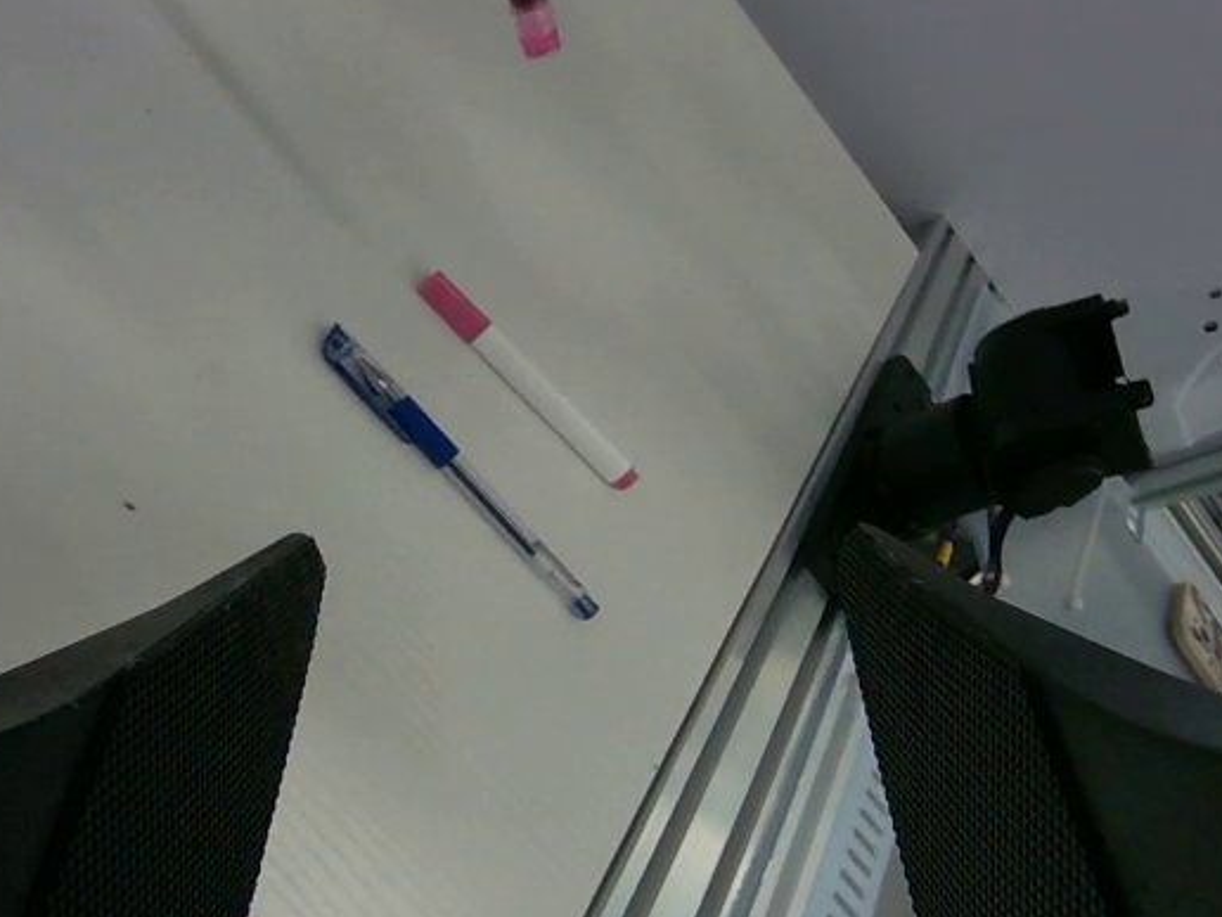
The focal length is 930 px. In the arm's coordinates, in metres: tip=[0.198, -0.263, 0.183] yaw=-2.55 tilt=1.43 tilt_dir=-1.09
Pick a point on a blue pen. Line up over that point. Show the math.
Blue pen: at (346, 358)
Where the gripper would land: (222, 733)
Error right in the picture ≈ 0.017 m
Error up in the picture ≈ 0.133 m
Picture right, in the arm's axes = (cos(yaw), sin(yaw)) = (cos(-2.55), sin(-2.55)) = (-0.830, -0.558)
Picture up, in the arm's axes = (-sin(yaw), cos(yaw)) = (0.558, -0.830)
Move = error right · picture right + error up · picture up = 0.017 · (-0.830, -0.558) + 0.133 · (0.558, -0.830) = (0.060, -0.120) m
Goal = tip + move = (0.198, -0.263) + (0.060, -0.120) = (0.258, -0.383) m
Distance to move = √(0.060² + (-0.120)²) = 0.134 m
Lined up before the move (within 0.02 m)? 0.134 ≥ 0.02, so no
